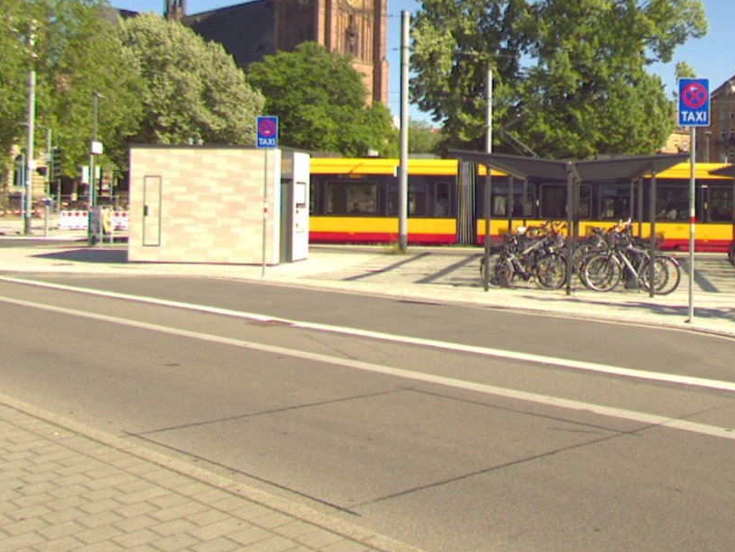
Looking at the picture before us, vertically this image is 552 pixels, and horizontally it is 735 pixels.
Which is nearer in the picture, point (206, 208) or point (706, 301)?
point (706, 301)

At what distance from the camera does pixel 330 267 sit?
2393 cm

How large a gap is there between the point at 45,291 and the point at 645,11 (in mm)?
52538

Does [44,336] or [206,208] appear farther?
[206,208]

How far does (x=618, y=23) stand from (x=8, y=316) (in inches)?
2196

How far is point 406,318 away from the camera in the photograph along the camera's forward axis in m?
12.7

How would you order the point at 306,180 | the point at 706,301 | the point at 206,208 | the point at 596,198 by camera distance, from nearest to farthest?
the point at 706,301, the point at 206,208, the point at 306,180, the point at 596,198

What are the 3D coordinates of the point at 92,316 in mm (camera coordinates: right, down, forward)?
(-3726, 507, 13241)

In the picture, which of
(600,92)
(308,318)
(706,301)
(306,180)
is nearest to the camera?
(308,318)

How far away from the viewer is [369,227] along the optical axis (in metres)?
33.5

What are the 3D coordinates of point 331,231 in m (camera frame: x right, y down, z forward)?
(-1.28, -1.61, 33.94)

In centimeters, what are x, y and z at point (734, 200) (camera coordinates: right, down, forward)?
(996, -194, 2354)

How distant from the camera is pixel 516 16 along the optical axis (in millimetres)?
63260

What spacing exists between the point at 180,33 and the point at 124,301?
6594 cm

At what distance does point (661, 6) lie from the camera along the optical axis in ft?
180

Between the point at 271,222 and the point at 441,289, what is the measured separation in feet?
20.6

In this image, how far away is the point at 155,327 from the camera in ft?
39.5

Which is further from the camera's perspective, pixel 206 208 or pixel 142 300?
pixel 206 208

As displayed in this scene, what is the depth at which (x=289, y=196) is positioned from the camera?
23.7 m

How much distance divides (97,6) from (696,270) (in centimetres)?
5735

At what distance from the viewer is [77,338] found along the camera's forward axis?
434 inches

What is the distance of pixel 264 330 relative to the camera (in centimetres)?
1187

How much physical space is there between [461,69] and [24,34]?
109 ft
